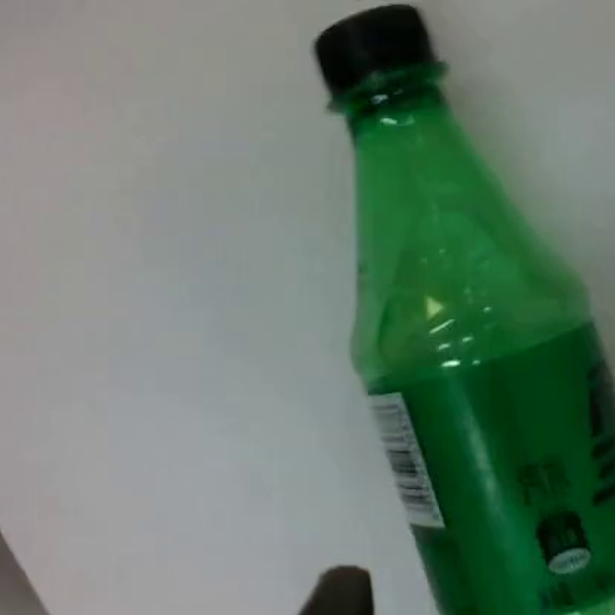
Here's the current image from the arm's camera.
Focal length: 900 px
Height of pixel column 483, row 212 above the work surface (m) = 0.038
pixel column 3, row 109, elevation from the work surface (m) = 0.000
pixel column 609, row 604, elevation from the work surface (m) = 0.048
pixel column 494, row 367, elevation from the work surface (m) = 0.050
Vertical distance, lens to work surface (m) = 0.249
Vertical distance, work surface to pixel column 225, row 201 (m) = 0.000
